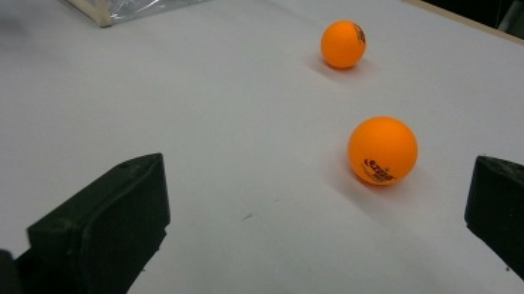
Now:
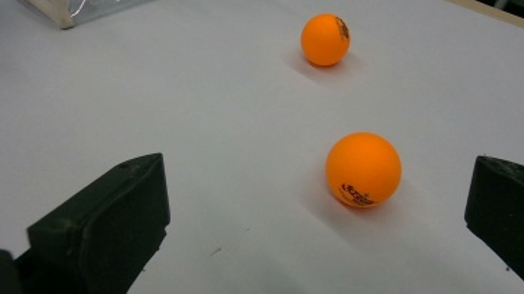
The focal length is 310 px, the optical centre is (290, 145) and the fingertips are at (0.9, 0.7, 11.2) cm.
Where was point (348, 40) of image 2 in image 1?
[364, 45]
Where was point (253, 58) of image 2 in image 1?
[276, 60]
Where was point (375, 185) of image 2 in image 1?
[394, 162]
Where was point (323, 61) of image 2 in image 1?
[340, 63]
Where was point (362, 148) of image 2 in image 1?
[383, 129]
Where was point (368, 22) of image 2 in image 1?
[381, 33]
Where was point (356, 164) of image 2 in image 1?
[377, 143]
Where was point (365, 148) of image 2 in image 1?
[385, 129]
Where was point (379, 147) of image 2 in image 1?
[398, 129]
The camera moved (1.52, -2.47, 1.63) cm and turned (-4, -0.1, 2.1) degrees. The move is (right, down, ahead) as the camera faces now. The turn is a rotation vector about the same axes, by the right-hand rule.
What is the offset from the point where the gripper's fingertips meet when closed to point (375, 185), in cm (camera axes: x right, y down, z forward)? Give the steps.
In image 1: (394, 162)
Lens distortion: small
Corrected for the turn = (394, 162) rotated by (4, 0.1, -2.1) degrees = (395, 137)
Parallax in y = 137 - 185 = -48 px
Pixels from centre = 137 - 145 = -8 px
Depth = (focal length * move down - pixels from centre * move ahead) / parallax = (310 * (-2.47) - (-8) * 1.63) / (-48) = (-765.7 - (-13.04)) / (-48) = -752.66 / (-48) = 15.7 cm
Right of the camera = (x - centre x) * depth / focal length = (375 - 290) * 15.7 / 310 = 4.3 cm
Down from the camera = (y - centre y) * depth / focal length = (185 - 145) * 15.7 / 310 = 2.0 cm
Offset = (right, down, depth) - fingertips = (4.3, 2.0, 15.7) - (0.9, 0.7, 11.2) = (3.4, 1.3, 4.5) cm
Between the fingers? no
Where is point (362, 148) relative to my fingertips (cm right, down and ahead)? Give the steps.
In image 1: (383, 129)
Lens distortion: small
Corrected for the turn = (383, 129) rotated by (4, 0.1, -2.1) degrees = (383, 104)
Parallax in y = 104 - 148 = -44 px
Pixels from centre = 104 - 145 = -41 px
Depth = (focal length * move down - pixels from centre * move ahead) / parallax = (310 * (-2.47) - (-41) * 1.63) / (-44) = (-765.7 - (-66.83)) / (-44) = -698.87 / (-44) = 15.9 cm
Right of the camera = (x - centre x) * depth / focal length = (362 - 290) * 15.9 / 310 = 3.7 cm
Down from the camera = (y - centre y) * depth / focal length = (148 - 145) * 15.9 / 310 = 0.2 cm
Offset = (right, down, depth) - fingertips = (3.7, 0.2, 15.9) - (0.9, 0.7, 11.2) = (2.8, -0.5, 4.7) cm
Between the fingers? no
